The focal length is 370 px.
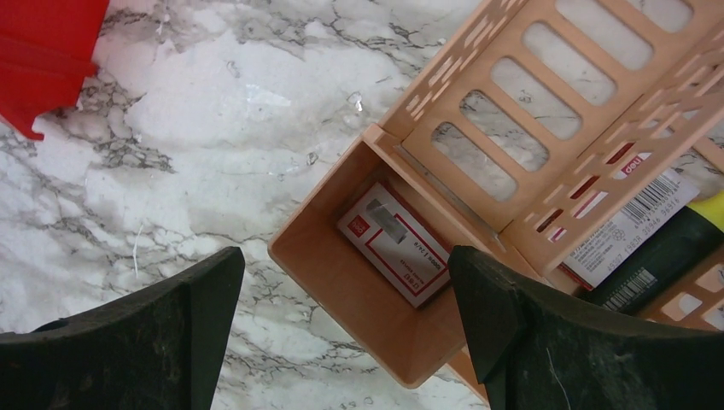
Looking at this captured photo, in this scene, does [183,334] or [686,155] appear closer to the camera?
[183,334]

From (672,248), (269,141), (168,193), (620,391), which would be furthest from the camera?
(168,193)

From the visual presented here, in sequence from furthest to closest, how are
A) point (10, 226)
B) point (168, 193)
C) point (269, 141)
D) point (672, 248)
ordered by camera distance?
point (10, 226), point (168, 193), point (269, 141), point (672, 248)

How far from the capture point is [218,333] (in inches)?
4.77

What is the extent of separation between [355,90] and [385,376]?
18.5cm

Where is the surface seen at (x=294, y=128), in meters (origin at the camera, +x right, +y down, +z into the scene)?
(-0.045, -0.051, 0.237)

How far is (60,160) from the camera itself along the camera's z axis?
0.278 metres

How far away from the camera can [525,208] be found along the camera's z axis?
212 millimetres

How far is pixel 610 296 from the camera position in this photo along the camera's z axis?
0.187 m

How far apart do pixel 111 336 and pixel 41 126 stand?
300 mm

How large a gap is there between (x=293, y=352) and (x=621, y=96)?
25.3 centimetres

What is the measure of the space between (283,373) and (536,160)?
0.217 meters

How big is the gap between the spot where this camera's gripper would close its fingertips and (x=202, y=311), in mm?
59

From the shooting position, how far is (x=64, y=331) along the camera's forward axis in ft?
0.215

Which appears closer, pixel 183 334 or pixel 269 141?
pixel 183 334

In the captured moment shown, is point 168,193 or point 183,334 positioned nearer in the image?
point 183,334

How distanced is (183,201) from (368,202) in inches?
5.45

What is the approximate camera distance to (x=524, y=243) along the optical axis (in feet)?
0.613

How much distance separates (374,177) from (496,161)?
0.234 feet

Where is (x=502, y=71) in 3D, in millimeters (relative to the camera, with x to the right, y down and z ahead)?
(77, -76, 206)

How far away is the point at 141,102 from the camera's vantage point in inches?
10.16

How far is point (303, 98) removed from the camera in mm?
234

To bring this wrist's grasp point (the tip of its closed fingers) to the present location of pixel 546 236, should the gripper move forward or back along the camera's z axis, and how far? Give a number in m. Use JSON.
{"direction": "forward", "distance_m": 0.022}

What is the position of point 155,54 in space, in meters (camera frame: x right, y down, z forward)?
(-0.143, -0.105, 0.251)

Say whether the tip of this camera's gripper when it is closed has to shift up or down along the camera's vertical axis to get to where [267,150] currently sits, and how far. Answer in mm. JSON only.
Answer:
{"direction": "up", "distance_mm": 56}

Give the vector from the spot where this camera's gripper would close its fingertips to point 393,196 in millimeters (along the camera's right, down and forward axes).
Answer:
(23, -24, 57)

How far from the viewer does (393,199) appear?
0.206m
